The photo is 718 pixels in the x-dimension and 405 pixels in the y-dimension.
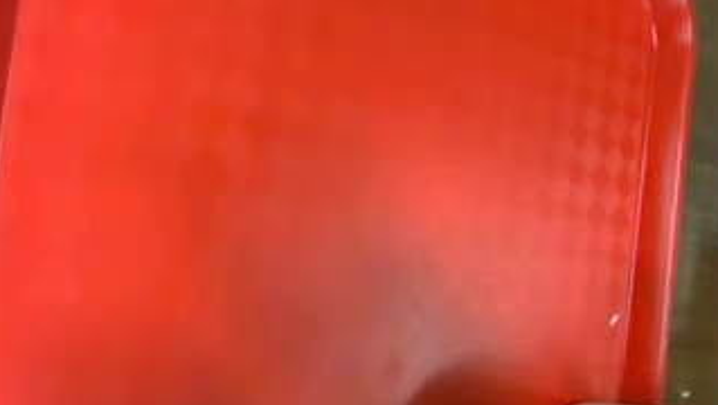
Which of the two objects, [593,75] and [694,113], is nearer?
[593,75]

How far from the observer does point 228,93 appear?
23.8cm

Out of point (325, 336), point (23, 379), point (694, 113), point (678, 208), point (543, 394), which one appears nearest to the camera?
point (23, 379)

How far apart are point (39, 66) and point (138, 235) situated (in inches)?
2.12

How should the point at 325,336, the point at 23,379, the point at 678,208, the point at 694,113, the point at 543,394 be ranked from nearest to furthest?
the point at 23,379
the point at 325,336
the point at 543,394
the point at 678,208
the point at 694,113

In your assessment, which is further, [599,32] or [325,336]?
[599,32]

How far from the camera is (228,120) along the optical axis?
0.238m

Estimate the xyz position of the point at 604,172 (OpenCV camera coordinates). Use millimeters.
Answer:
(114, -14, 330)

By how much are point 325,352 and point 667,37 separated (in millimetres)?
229

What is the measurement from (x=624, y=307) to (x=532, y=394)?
6.9cm

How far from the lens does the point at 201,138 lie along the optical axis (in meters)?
0.234

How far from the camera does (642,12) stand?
34.5cm

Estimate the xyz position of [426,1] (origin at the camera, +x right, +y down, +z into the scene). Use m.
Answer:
(0.026, -0.076, 0.278)

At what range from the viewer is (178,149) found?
23.0cm

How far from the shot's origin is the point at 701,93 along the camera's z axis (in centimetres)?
37.6

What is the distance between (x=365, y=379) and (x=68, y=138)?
0.415 feet

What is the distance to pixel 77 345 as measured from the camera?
0.702 ft

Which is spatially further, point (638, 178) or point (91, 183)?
point (638, 178)

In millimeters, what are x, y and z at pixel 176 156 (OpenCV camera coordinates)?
(-55, -14, 229)

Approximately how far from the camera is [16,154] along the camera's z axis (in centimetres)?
20.7

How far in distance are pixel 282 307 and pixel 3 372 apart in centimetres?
8.3

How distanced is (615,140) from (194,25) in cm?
20.0

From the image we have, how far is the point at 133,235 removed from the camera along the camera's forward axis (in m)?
0.223
